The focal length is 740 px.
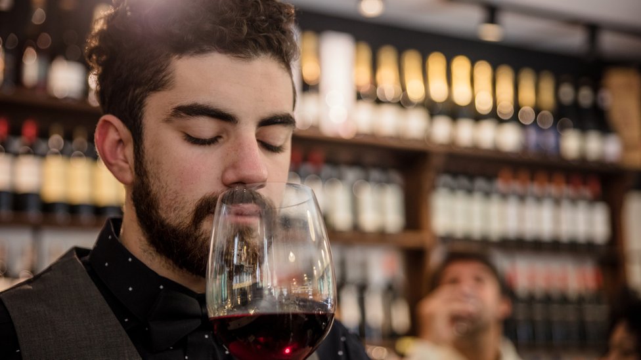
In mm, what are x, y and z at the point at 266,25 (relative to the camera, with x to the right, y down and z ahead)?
(-78, -221, 1053)

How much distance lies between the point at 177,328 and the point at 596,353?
11.0ft

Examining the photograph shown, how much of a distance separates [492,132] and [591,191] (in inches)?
27.9

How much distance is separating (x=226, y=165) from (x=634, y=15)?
3432mm

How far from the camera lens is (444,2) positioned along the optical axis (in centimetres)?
352

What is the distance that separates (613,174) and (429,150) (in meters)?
1.24

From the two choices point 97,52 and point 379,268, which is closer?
point 97,52

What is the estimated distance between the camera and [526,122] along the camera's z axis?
388 cm

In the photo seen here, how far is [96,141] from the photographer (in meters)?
1.10

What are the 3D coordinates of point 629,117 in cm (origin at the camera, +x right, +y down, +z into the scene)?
(176, -35, 418)

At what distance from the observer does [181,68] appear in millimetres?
1006

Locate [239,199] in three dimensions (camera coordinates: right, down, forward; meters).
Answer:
(-0.08, 0.02, 0.74)

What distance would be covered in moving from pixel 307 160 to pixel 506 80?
128cm

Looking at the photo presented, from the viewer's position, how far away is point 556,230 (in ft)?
12.2

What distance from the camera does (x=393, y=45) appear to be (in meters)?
3.79

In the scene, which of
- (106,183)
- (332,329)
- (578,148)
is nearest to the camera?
(332,329)

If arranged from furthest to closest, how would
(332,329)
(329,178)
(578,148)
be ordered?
(578,148) → (329,178) → (332,329)

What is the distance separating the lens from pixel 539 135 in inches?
151

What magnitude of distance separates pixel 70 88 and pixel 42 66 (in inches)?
5.4

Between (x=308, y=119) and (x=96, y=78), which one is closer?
(x=96, y=78)

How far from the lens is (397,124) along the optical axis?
3389 millimetres

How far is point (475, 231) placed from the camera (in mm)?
3482

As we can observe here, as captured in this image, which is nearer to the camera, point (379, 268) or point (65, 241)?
point (65, 241)
